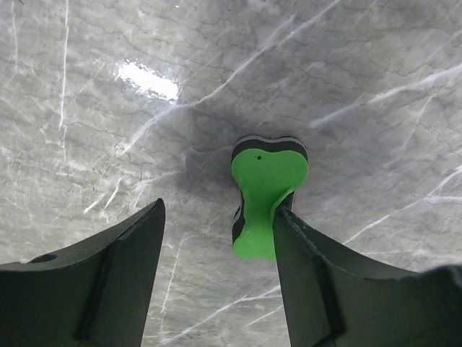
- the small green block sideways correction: 24 mm to the right.
